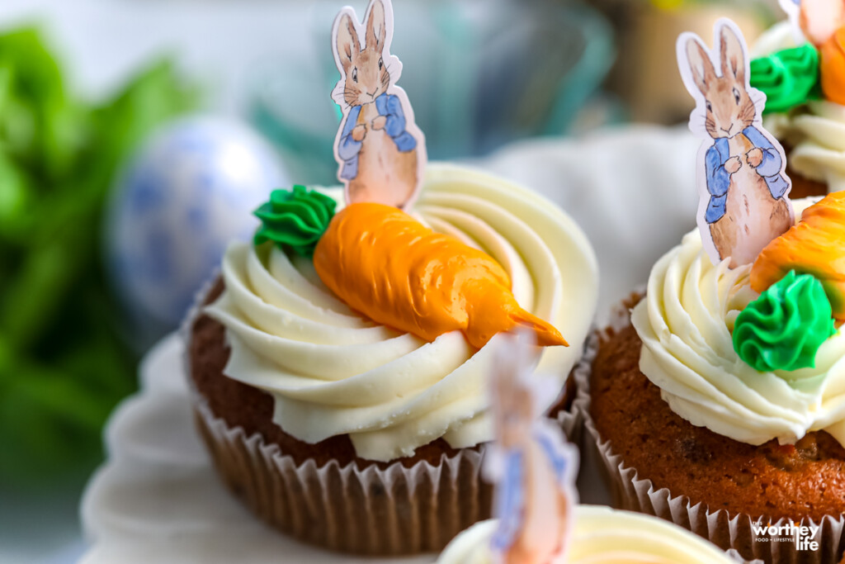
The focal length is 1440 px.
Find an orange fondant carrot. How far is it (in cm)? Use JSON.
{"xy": [417, 277], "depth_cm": 23.3}
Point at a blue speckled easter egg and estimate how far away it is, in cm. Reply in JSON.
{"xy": [184, 213], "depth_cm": 34.1}
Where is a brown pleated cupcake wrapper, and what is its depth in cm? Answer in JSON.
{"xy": [348, 486], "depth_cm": 24.2}
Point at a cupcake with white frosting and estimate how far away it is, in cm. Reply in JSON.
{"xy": [372, 381], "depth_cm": 23.1}
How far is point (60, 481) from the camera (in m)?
0.376
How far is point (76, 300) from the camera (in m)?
0.387
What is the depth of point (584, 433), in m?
0.249
